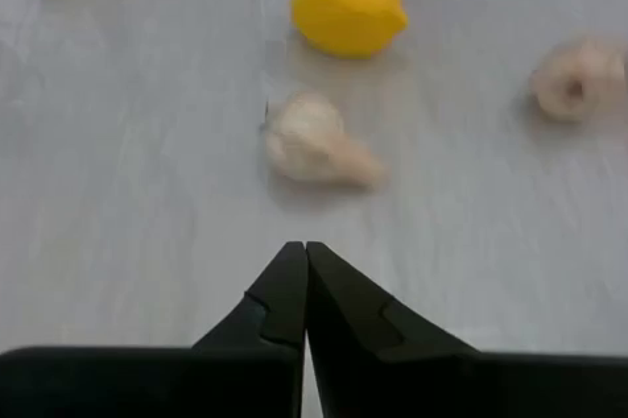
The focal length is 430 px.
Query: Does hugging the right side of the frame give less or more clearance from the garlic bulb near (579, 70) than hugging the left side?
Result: less
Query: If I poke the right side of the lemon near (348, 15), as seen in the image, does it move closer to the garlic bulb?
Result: no
